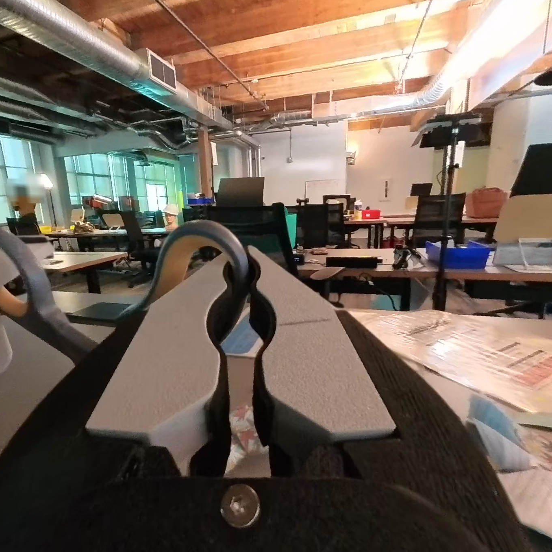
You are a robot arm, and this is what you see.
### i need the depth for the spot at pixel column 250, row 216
roughly 1.33 m

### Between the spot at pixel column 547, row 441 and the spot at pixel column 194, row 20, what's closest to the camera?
the spot at pixel column 547, row 441

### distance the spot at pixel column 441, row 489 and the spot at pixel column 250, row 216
roughly 1.31 m

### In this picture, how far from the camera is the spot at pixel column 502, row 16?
roughly 3.47 m

